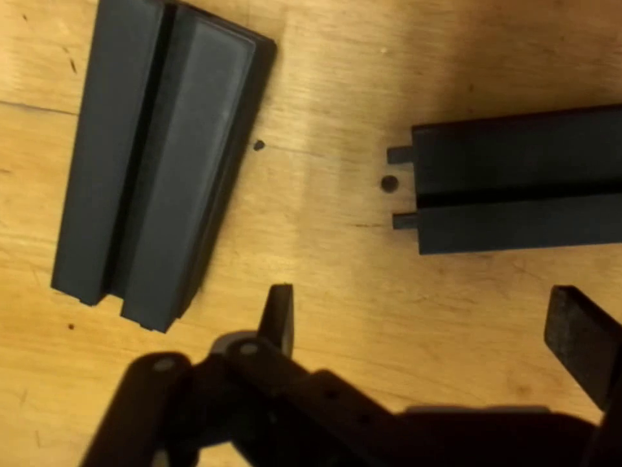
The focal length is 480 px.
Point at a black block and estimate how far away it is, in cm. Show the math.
Pixel: (576, 155)
Edge pixels: (565, 111), (574, 245)
Size in the image = sqrt((574 - 565)**2 + (245 - 111)**2) = 134 px
Real size ~ 6.4 cm
Distance = focal length * real size / size in the image = 480 * 6.4 / 134 = 22.9 cm
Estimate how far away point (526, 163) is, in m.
0.22
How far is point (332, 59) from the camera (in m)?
0.22
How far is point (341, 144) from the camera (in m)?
0.24
